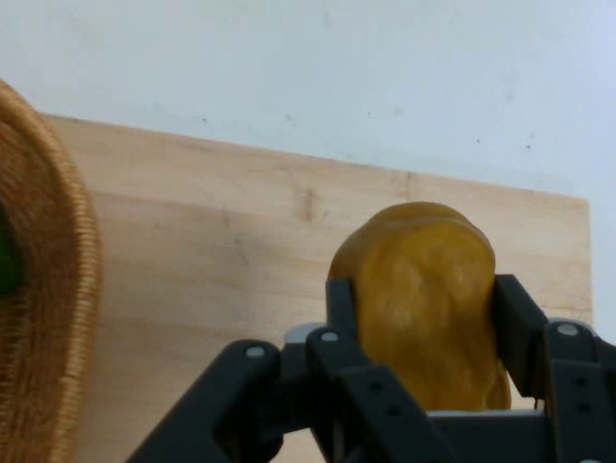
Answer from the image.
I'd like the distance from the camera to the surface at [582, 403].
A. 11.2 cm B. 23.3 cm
A
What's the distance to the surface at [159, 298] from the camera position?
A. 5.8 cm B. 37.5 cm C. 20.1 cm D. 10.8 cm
B
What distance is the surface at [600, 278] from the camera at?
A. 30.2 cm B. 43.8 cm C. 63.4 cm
B
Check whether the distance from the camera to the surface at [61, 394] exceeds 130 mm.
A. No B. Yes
B
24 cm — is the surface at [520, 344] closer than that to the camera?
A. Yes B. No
A
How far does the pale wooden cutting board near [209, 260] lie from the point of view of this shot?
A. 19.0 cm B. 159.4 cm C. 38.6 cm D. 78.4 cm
C
